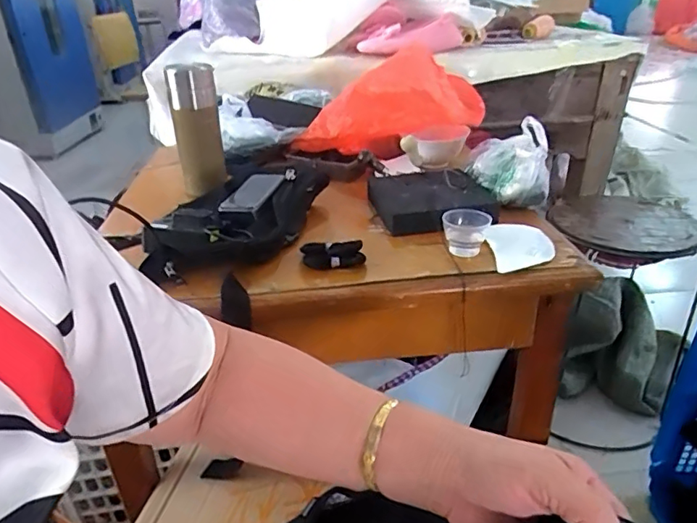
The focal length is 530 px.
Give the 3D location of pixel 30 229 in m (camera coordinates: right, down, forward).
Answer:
(-0.129, -0.013, 0.213)

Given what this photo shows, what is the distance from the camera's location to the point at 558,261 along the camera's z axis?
1.975ft

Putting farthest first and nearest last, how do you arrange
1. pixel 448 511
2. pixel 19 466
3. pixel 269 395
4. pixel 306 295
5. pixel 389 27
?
1. pixel 389 27
2. pixel 306 295
3. pixel 269 395
4. pixel 448 511
5. pixel 19 466

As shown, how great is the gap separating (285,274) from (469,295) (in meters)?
0.209

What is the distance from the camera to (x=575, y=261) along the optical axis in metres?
0.606

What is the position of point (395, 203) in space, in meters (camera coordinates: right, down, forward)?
(0.062, -0.077, 0.701)

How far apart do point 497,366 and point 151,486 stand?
636 millimetres

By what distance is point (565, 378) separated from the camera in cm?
119.5

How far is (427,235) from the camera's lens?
66.2 cm

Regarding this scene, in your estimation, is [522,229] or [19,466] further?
[522,229]

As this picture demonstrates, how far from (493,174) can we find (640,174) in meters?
1.489

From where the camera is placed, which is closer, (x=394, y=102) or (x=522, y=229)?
(x=522, y=229)

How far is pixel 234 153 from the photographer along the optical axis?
3.024 ft

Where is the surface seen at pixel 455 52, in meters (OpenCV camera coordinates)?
(0.227, -0.445, 1.118)

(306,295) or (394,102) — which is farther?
(394,102)

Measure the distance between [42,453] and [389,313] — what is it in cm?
40.4

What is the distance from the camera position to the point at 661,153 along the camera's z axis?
2.467 m

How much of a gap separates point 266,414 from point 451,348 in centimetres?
33.4

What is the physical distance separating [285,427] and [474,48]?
0.983 metres

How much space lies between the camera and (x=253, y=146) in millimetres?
939

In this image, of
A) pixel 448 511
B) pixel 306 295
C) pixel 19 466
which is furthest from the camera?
pixel 306 295

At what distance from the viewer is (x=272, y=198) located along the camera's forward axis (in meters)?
0.660

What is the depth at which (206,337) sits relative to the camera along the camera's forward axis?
36.3 centimetres
